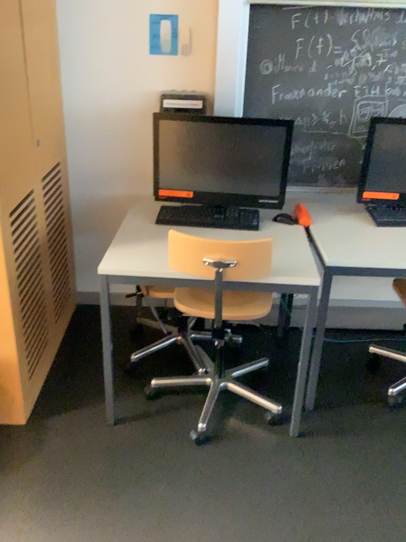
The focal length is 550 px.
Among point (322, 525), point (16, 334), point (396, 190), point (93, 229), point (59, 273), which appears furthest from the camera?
point (93, 229)

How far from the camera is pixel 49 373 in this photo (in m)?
2.57

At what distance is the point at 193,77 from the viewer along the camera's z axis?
269cm

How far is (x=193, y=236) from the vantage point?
1.95 m

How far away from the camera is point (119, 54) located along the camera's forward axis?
264 centimetres

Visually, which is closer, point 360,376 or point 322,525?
point 322,525

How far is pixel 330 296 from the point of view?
3238 mm

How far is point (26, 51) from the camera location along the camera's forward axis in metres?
2.13

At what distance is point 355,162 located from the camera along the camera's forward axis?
2.76 metres

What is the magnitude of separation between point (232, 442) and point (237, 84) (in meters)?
1.56

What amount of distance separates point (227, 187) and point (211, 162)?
133 mm

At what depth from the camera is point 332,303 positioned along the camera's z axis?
3.20 meters

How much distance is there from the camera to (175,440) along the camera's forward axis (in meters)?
2.23

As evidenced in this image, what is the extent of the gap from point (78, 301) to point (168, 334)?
0.66 meters

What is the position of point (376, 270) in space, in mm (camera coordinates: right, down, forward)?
(666, -3, 2112)

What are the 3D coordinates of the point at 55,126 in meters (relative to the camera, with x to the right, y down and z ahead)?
(-0.68, -0.67, 2.51)

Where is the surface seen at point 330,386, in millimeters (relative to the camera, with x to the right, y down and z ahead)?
(590, 534, 2558)

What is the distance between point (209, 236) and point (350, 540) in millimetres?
1123

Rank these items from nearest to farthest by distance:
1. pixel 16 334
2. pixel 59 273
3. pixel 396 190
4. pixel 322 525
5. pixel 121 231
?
pixel 322 525, pixel 16 334, pixel 121 231, pixel 396 190, pixel 59 273

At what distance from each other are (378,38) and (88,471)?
2.23 metres

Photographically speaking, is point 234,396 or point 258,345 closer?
point 234,396

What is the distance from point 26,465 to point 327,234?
59.9 inches

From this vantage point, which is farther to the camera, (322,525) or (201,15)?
(201,15)
